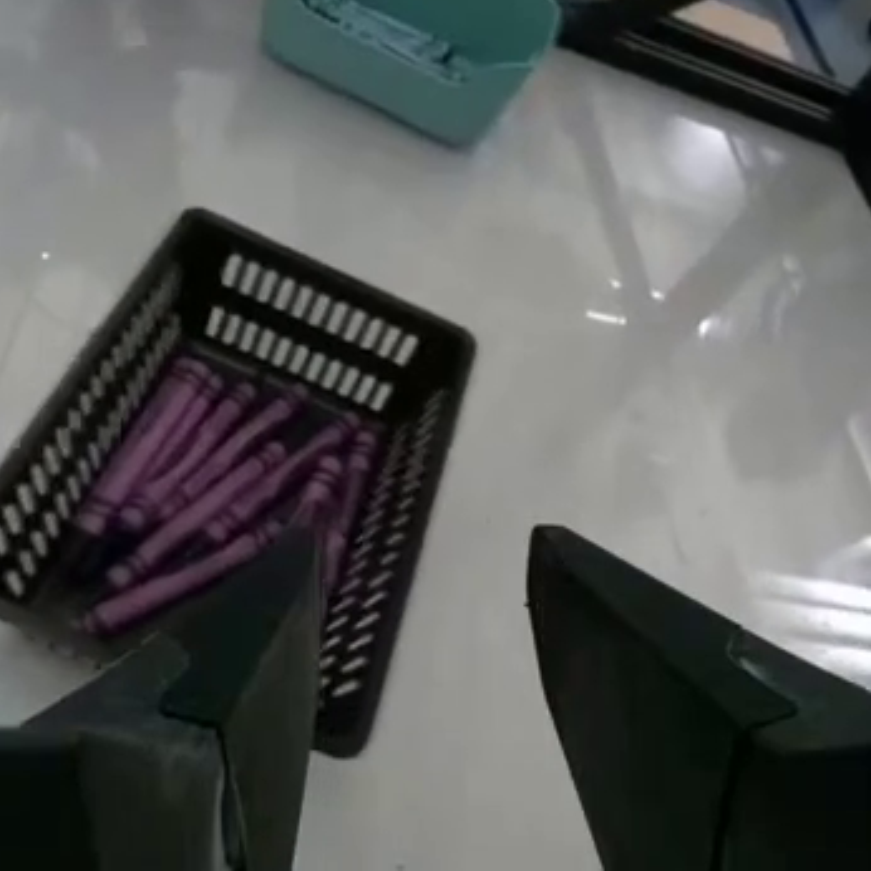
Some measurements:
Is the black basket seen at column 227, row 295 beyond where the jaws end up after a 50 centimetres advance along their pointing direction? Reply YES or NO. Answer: NO
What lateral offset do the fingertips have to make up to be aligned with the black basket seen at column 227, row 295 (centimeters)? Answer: Left: 5.7 centimetres
